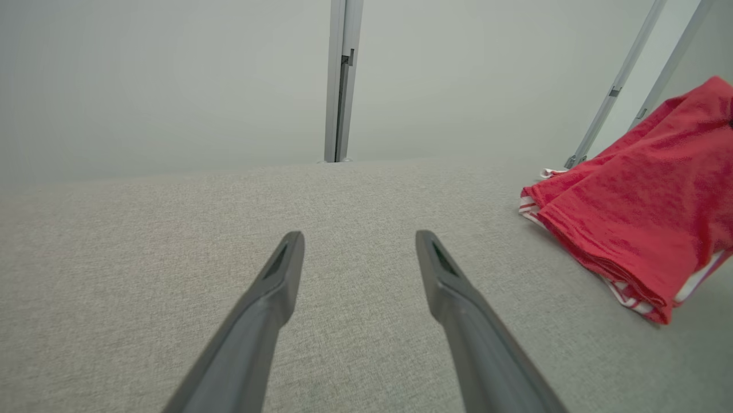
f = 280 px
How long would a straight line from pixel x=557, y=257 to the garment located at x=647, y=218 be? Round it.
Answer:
That's roughly 3 in.
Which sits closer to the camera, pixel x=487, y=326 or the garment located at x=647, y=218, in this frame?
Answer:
The closer one is pixel x=487, y=326.
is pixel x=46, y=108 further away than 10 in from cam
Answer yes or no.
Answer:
yes
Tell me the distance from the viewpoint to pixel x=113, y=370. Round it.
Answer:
Depth: 6 in.
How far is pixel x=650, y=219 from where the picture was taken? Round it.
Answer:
Maybe 10 in.
